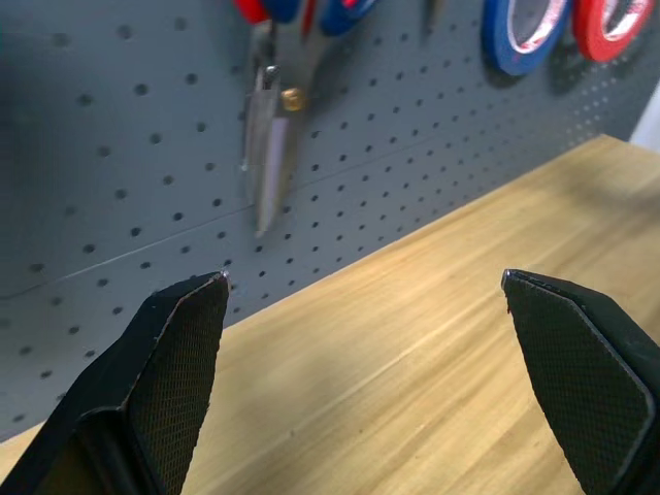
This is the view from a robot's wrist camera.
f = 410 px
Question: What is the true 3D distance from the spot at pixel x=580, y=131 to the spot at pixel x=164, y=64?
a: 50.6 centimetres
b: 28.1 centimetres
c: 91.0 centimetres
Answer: a

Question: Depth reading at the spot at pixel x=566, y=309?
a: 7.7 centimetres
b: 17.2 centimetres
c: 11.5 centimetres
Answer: a

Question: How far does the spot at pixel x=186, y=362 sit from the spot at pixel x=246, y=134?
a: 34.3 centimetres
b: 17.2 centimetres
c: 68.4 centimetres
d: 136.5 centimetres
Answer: b

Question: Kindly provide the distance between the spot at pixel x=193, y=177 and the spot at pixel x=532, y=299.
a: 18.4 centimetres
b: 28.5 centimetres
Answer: a

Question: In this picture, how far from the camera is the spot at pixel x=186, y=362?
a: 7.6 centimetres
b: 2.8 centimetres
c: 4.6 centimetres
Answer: a

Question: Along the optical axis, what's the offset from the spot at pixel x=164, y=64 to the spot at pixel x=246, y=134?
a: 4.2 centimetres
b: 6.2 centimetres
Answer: a

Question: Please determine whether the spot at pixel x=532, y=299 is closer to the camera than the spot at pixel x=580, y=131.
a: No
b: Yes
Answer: b

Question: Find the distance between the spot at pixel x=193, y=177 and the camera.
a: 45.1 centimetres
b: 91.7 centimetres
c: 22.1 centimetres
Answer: c

